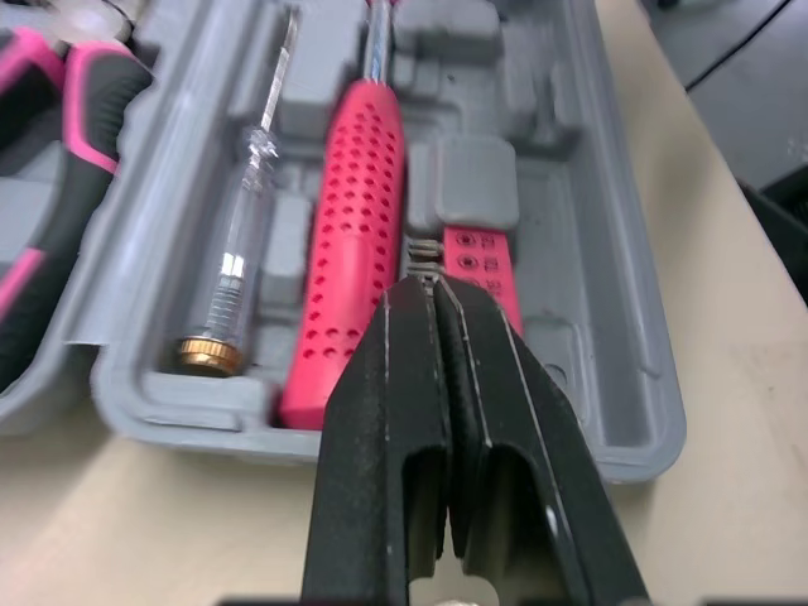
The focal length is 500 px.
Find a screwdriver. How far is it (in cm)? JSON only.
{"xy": [355, 245], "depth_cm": 11.8}
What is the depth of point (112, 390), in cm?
9.0
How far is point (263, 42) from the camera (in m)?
0.15
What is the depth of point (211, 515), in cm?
11.3
